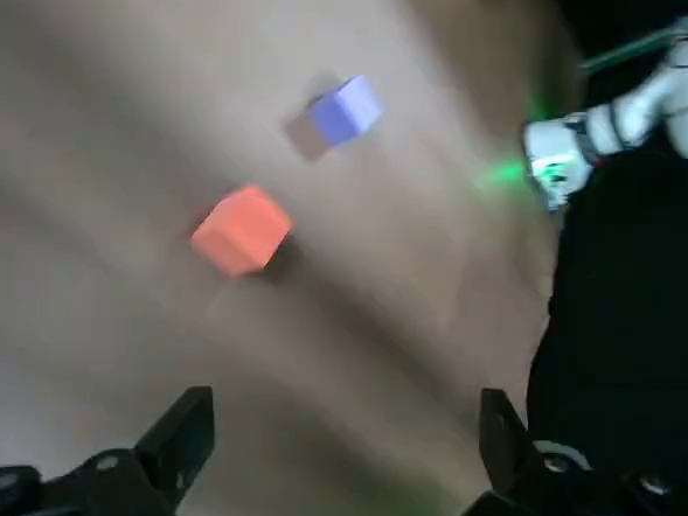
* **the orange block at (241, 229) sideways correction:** Left 12.5 cm
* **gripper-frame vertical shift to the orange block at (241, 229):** Up 3.4 cm
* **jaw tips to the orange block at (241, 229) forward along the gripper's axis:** 28.8 cm
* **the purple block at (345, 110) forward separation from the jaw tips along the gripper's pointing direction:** 37.5 cm
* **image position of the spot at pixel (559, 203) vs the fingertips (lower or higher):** Higher
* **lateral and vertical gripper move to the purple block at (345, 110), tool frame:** Left 3.0 cm; up 16.1 cm
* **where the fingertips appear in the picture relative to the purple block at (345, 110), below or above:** Below
